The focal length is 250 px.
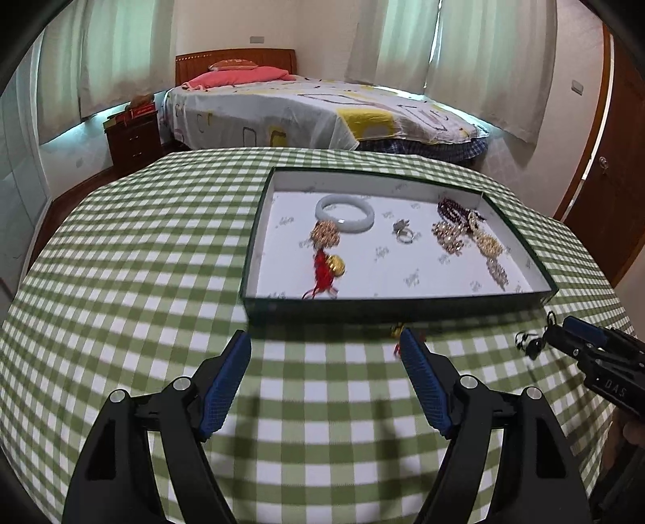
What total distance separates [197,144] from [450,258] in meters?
1.458

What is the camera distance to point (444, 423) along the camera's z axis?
0.060 metres

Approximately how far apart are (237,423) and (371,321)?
0.400 feet

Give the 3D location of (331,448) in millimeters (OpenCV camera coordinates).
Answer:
(3, 109, 122)

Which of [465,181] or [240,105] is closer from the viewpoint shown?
[465,181]

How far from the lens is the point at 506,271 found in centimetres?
25.4

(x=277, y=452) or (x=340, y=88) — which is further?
(x=340, y=88)

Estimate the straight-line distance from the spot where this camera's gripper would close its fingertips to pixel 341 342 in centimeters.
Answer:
5.1

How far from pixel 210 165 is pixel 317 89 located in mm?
885

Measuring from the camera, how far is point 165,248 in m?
0.225

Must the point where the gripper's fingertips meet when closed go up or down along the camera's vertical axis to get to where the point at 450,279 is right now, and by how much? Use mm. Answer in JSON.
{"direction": "up", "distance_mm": 25}

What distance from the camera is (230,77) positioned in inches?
55.80

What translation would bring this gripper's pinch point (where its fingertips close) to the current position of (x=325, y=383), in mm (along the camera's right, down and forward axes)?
(0, 41, 23)

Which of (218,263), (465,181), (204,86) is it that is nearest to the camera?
(218,263)

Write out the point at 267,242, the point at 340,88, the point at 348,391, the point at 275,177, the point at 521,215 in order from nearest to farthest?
the point at 348,391
the point at 267,242
the point at 275,177
the point at 521,215
the point at 340,88

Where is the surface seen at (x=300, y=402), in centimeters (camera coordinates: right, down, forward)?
(-1.7, 8.5, 14.3)

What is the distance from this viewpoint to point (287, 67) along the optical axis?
205.6cm

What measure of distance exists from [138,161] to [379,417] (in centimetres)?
223.8

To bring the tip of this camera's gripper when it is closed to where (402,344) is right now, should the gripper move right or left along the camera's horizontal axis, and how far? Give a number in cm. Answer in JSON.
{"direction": "right", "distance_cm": 3.6}

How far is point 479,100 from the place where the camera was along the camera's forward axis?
1.110 meters

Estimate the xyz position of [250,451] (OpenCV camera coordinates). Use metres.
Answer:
(-0.046, 0.110, 0.115)

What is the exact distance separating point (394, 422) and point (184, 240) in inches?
10.20

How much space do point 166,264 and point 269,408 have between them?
0.563 feet

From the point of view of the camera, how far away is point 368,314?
174 millimetres

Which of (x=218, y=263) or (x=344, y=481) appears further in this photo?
(x=218, y=263)

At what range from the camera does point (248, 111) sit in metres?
0.715

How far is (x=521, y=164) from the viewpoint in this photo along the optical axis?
3.935ft
